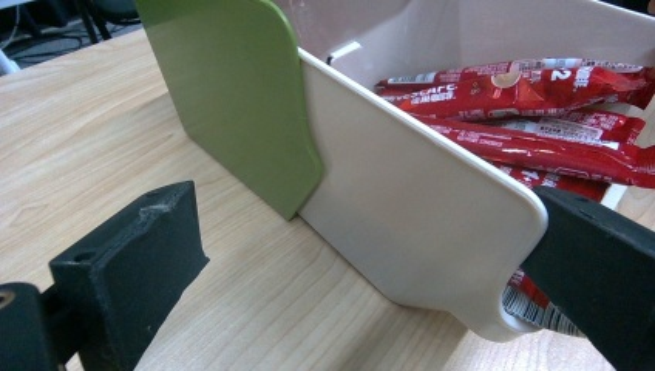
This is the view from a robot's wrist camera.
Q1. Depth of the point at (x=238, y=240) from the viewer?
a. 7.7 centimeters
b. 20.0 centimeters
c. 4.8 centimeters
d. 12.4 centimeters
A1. b

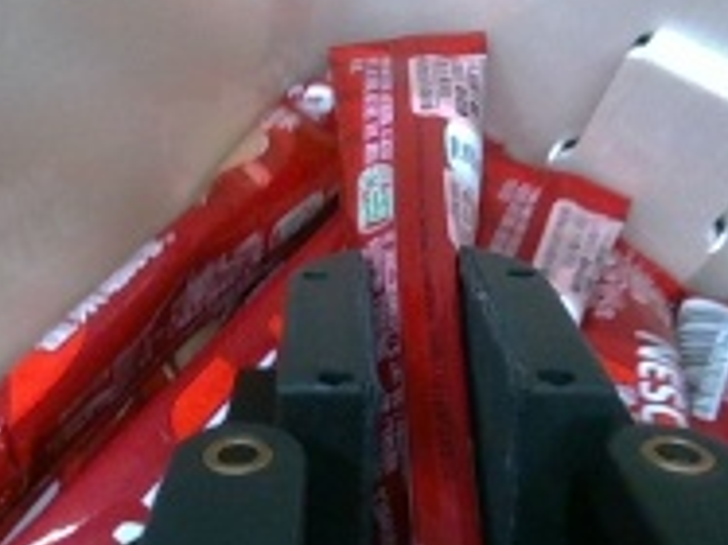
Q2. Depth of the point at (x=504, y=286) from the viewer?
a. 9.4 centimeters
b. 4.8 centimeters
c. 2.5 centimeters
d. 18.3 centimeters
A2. a

